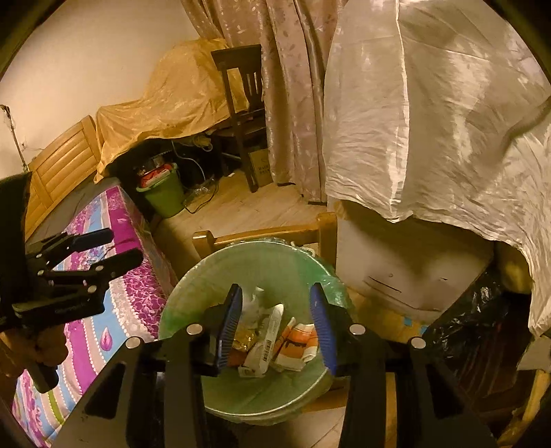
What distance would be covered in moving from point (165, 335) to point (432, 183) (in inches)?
18.02

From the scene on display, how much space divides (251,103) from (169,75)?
2.666 feet

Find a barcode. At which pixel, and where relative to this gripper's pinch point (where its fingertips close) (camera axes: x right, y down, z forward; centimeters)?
(265, 344), offset (-1.7, 14.2, 18.1)

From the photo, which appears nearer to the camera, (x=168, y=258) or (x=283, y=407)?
(x=283, y=407)

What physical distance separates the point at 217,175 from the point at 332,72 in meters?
1.254

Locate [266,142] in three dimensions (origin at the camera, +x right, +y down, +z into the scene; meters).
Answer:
(-0.057, -0.607, 1.310)

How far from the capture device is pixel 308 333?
32.4 cm

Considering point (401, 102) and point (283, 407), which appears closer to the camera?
point (283, 407)

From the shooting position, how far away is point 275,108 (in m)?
1.047

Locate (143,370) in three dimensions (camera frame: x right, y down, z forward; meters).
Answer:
(-0.050, 0.052, 0.056)

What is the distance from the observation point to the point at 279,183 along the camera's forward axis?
1405mm

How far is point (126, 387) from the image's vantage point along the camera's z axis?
4.3 centimetres

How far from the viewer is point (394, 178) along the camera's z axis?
240 millimetres

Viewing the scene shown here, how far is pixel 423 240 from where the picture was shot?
435 mm

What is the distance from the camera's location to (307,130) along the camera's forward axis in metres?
0.977

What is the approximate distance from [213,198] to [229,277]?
1.237 meters

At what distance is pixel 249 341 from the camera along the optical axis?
318mm

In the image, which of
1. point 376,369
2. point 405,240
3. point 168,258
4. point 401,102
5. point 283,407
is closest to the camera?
point 376,369
